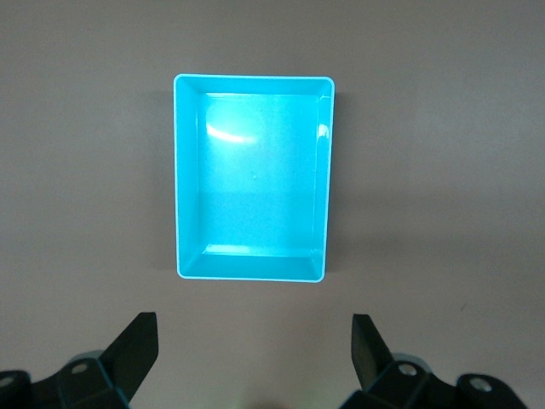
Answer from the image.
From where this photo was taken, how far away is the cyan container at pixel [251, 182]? 61.7cm
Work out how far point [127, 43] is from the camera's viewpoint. 57.9cm
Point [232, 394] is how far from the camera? 68.5cm
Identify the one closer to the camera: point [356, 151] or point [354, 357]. point [354, 357]
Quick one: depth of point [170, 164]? 61.3cm
